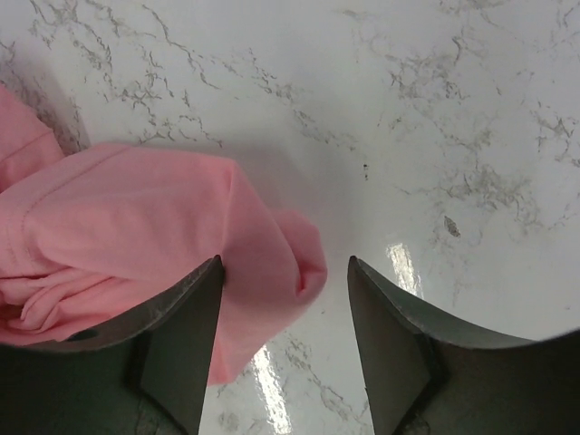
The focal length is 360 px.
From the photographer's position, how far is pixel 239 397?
0.213 metres

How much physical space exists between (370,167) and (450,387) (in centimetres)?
15.2

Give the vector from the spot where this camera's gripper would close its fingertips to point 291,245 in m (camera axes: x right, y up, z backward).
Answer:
(0.003, 0.009, -0.008)

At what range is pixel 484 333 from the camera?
7.4 centimetres

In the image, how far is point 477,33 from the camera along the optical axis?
18.4 cm

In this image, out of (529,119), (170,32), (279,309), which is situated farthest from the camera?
(170,32)

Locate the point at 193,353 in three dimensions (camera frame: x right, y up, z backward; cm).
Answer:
(-2.8, -4.0, -10.4)

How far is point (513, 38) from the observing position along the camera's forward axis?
182 mm

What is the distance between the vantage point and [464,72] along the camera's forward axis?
0.186 meters

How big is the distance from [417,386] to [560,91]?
187mm

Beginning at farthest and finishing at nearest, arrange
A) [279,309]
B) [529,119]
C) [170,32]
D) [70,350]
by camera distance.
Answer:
[170,32]
[529,119]
[279,309]
[70,350]

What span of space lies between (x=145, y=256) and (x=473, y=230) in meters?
0.167

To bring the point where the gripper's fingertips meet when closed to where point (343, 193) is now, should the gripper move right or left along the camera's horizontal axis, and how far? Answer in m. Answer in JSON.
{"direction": "right", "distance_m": 0.032}

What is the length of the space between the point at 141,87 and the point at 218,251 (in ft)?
0.407

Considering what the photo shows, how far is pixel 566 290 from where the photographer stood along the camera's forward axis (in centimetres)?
18.4

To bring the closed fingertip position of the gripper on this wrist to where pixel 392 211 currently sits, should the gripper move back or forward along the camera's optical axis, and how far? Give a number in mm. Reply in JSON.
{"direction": "forward", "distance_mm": 46}

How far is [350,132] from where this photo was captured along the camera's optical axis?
19.6cm

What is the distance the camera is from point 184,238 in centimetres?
15.8

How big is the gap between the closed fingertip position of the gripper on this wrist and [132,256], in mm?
69

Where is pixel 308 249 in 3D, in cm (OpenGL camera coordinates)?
(0.9, -1.4, -15.7)

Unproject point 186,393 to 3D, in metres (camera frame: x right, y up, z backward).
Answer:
(-0.028, -0.048, -0.097)

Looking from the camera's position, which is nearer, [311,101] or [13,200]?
[13,200]

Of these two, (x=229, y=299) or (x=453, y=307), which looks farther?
(x=453, y=307)

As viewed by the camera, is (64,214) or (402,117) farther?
(402,117)

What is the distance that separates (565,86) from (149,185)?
215mm

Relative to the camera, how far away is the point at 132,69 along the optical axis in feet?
0.699

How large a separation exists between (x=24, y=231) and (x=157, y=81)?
0.110 meters
